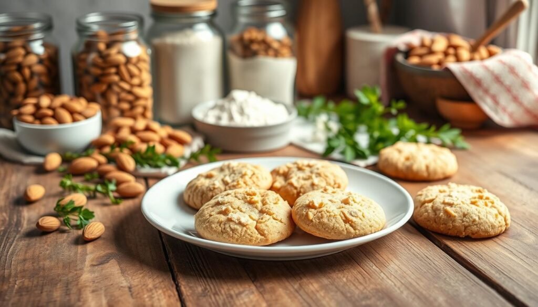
Which is of larger size, the green herb sprig near (375, 125) or the white bowl near (245, 133)? Format: JSON
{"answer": "green herb sprig"}

In the real world, how long is the bowl of white flour near (245, 122)? In millimetres, please. Format: JSON
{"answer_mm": 112}

From this photo, how wide is the glass jar of dried nuts near (113, 64)? In millimetres, please. Format: JSON
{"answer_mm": 90}

